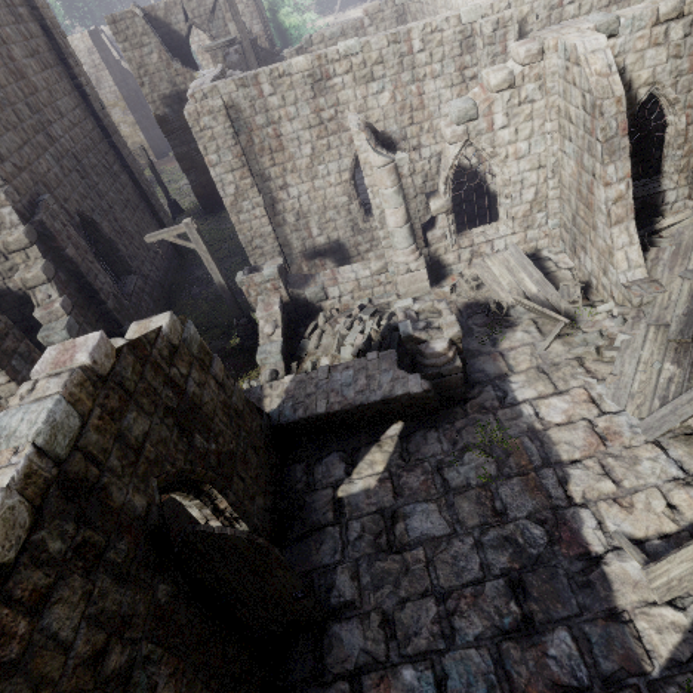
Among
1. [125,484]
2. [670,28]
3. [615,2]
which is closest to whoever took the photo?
[125,484]

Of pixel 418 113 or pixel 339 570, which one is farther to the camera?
pixel 418 113

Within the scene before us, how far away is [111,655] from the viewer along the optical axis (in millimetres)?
5020

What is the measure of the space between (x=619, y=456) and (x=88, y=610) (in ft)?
29.8

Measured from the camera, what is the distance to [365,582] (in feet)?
29.0

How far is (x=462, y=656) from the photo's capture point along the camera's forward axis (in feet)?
24.2

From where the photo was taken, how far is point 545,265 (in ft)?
48.1

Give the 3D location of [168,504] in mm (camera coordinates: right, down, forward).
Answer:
(-4475, 4038, 12520)

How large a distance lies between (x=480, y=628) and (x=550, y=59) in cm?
1319

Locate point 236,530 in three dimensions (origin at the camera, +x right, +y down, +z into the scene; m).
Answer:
(-1.46, 2.50, 6.55)

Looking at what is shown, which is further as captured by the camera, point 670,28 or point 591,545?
point 670,28

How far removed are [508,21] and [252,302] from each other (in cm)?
1204

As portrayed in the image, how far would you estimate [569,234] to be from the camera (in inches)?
554

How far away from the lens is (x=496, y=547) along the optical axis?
8.49 metres

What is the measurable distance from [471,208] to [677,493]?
524 inches

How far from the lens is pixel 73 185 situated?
17800 millimetres

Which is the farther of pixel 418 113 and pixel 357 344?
pixel 418 113

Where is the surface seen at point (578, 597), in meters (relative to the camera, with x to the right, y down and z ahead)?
(3.86, 4.17, 7.45)

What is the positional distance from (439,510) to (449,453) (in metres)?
1.39

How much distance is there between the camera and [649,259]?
38.2 ft

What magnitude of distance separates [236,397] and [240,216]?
977cm

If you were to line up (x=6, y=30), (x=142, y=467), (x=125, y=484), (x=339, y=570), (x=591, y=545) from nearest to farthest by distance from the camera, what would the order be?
(x=125, y=484), (x=142, y=467), (x=591, y=545), (x=339, y=570), (x=6, y=30)

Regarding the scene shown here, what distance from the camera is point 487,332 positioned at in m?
13.1
